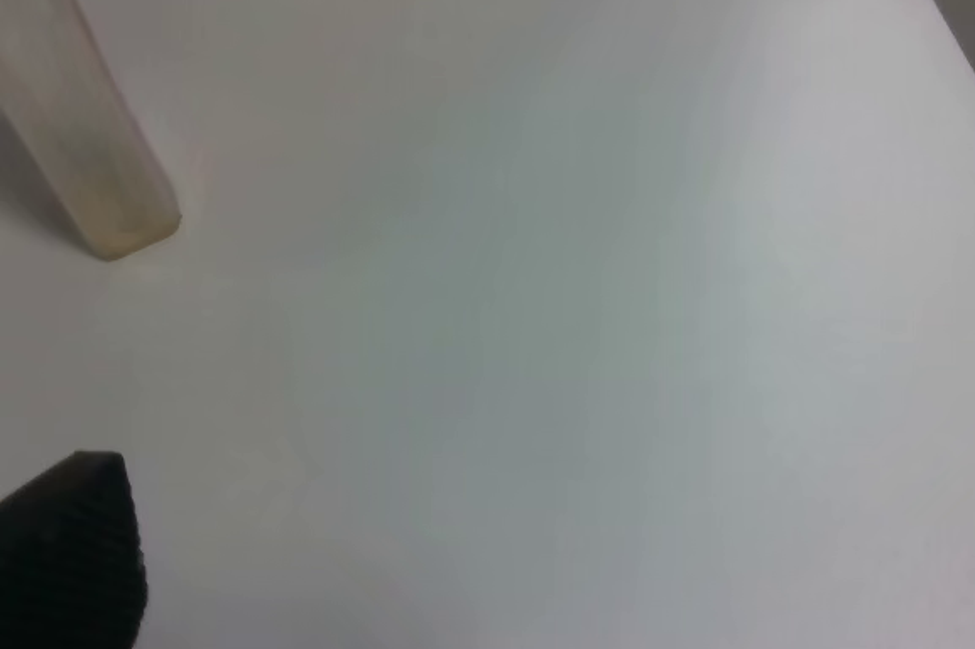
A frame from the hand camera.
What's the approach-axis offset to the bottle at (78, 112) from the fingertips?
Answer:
Approx. 34.3 centimeters.
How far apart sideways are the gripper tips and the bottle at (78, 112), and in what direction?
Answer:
Left by 20.2 centimeters.
